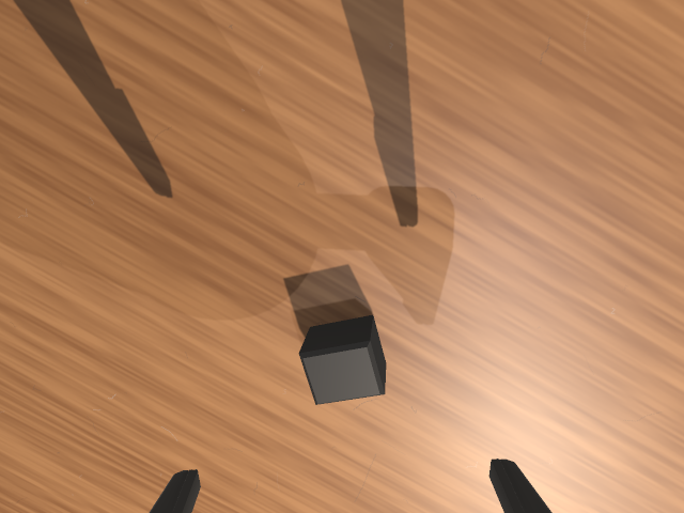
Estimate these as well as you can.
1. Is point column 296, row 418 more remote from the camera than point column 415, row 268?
yes
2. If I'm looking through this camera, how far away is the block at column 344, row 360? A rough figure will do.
14cm
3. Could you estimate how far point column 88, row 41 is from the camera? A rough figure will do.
14cm
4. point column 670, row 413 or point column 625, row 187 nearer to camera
point column 625, row 187
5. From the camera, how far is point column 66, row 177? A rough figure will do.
16cm
